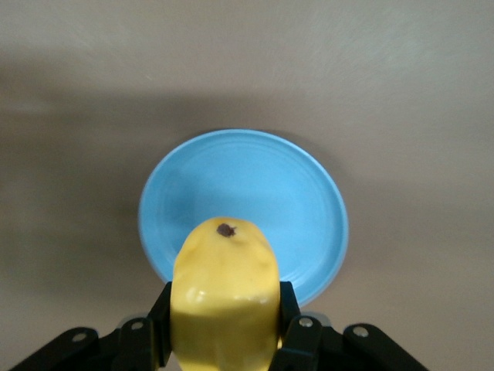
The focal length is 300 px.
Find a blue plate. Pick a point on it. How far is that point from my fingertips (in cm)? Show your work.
Where the fingertips would meet: pixel (229, 295), depth ≈ 16.4 cm
Blue plate: pixel (252, 175), depth ≈ 28.2 cm
Forward = object depth - fingertip depth = 28.2 - 16.4 = 11.8 cm
Right of the fingertips ≈ 1.5 cm
Down from the fingertips ≈ -7.0 cm
Total distance = √(forward² + right² + down²) = √(11.8² + 1.5² + (-7.0)²) = 13.8 cm
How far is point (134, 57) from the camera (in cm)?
26.6
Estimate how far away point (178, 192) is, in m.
0.293
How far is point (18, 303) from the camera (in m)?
0.384
